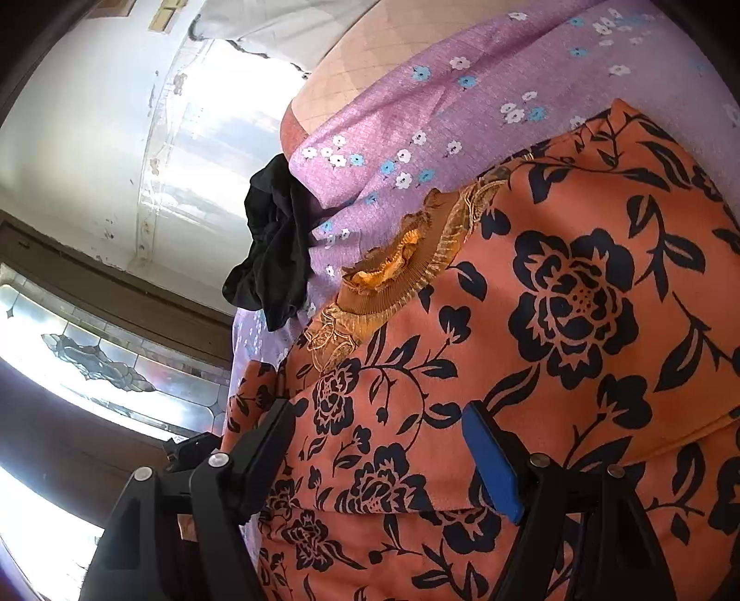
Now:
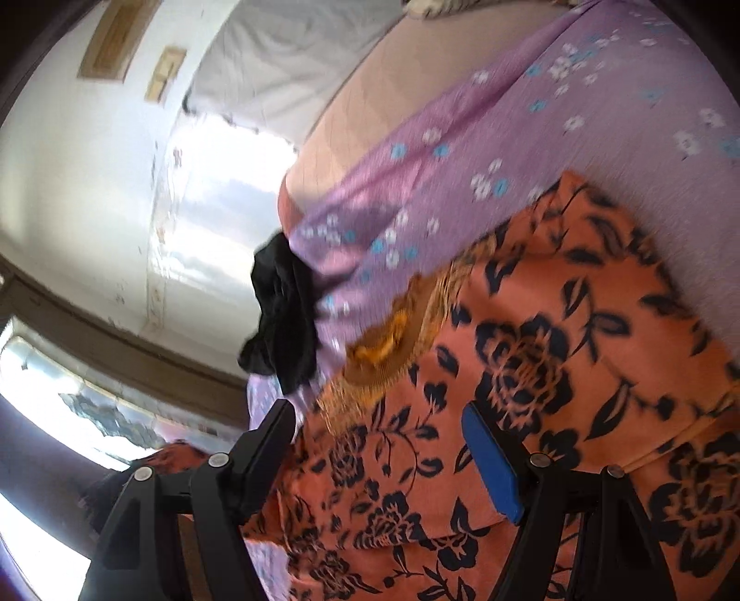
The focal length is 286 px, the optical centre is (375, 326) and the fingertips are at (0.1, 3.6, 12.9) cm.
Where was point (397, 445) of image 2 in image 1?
[399, 385]
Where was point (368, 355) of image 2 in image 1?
[368, 280]
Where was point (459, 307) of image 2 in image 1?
[493, 214]
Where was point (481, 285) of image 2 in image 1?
[524, 190]
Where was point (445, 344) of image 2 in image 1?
[470, 261]
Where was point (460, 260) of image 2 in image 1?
[490, 173]
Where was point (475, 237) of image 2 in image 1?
[507, 156]
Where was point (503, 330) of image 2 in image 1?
[551, 245]
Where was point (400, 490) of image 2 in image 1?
[399, 442]
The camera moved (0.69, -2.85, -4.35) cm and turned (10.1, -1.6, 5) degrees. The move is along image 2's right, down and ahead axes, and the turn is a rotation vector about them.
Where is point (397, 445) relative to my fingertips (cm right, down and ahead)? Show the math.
In image 1: (399, 385)
Lens distortion: small
Corrected for the turn = (399, 385) rotated by (-10.1, 1.6, -5) degrees = (416, 437)
Parallax in x = 416 - 397 = 19 px
Pixels from centre = 416 - 375 = 41 px
Depth = (focal length * move right - pixels from centre * move ahead) / parallax = (286 * 0.69 - 41 * (-4.35)) / 19 = (197.34 - (-178.35)) / 19 = 375.69 / 19 = 19.8 cm
Right of the camera ≈ 1.7 cm
Down from the camera ≈ 8.8 cm
Offset = (right, down, depth) - fingertips = (1.7, 8.8, 19.8) - (0.1, 3.6, 12.9) = (1.6, 5.2, 6.9) cm
Between the fingers? no
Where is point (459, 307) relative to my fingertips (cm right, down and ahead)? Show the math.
In image 1: (493, 214)
Lens distortion: too large to triangulate
Depth ≈ 19.4 cm
Right of the camera ≈ 5.9 cm
Down from the camera ≈ -1.3 cm
Offset = (right, down, depth) - fingertips = (5.9, -1.3, 19.4) - (0.1, 3.6, 12.9) = (5.8, -4.9, 6.5) cm
Between the fingers? no
